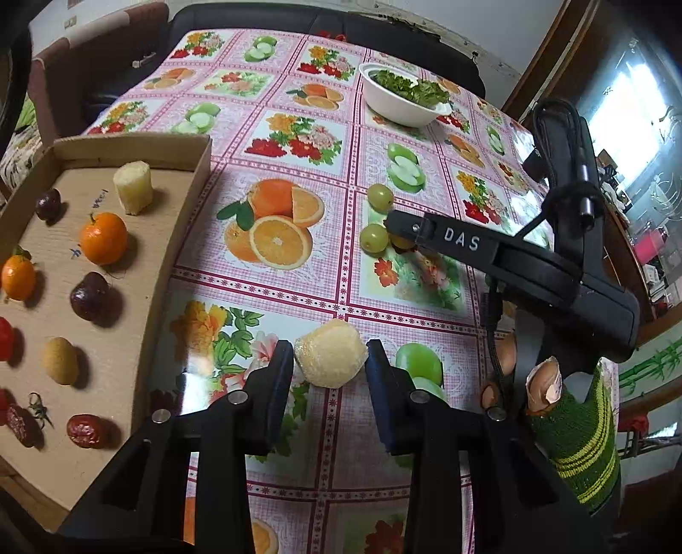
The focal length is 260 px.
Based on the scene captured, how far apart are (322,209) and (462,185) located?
8.02 inches

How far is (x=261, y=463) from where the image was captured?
115 millimetres

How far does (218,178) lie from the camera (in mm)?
202

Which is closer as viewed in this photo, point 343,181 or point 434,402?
point 434,402

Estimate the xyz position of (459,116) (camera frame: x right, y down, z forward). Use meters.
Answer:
(0.259, -0.321, 0.397)

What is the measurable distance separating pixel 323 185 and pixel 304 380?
0.539 ft

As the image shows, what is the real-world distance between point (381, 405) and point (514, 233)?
0.32m

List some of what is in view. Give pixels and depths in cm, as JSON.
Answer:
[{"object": "pale yellow chunk", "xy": [330, 360], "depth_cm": 10.3}, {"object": "tablecloth", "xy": [299, 178], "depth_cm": 22.3}, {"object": "cardboard tray", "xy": [178, 221], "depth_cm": 13.8}]

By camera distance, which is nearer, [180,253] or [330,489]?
[330,489]

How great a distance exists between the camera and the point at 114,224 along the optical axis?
0.405ft

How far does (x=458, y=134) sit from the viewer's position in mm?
375

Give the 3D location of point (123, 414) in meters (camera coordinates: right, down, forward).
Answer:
(-0.115, 0.076, 0.099)

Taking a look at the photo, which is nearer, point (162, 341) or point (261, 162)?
point (162, 341)

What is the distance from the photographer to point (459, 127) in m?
0.39

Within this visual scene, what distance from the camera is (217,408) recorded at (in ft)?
0.22

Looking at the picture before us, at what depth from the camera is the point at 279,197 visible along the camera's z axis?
0.678 ft

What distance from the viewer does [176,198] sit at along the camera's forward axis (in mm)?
178

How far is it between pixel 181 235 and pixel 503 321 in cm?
27.9
